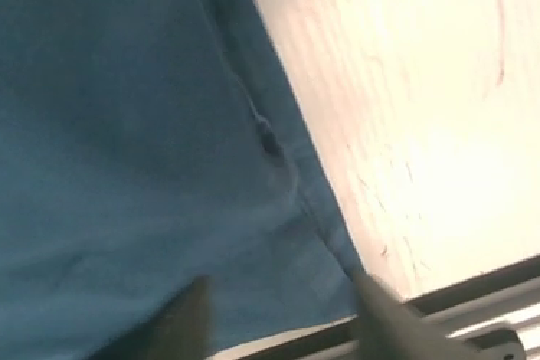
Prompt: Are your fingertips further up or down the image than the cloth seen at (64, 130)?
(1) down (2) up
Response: (1) down

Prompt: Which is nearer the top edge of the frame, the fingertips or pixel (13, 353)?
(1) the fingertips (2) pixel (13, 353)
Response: (1) the fingertips

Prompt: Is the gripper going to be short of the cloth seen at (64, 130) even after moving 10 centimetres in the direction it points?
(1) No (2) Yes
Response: (1) No

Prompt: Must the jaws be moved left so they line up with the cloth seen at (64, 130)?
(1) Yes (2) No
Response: (1) Yes

